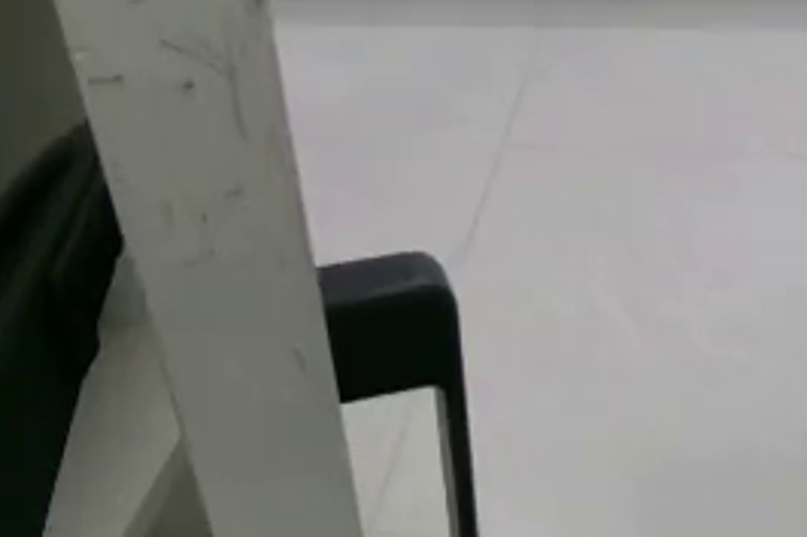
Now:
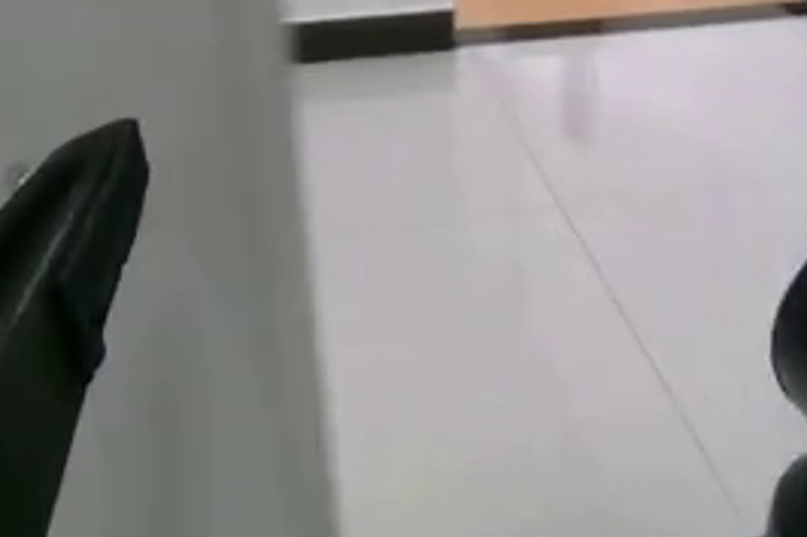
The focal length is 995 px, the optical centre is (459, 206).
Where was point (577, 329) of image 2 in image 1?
out of view
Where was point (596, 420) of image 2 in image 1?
out of view
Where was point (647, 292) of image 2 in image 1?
out of view
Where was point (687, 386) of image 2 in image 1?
out of view
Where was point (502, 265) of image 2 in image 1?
out of view
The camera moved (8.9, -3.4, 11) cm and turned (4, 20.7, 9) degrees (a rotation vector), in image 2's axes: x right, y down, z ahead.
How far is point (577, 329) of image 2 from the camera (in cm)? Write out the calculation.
Same point in image 1: out of view, so can't triangulate
Depth by eye ~ 121.9 cm
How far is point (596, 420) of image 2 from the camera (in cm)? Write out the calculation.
Same point in image 1: out of view, so can't triangulate
Depth by eye ~ 107.1 cm
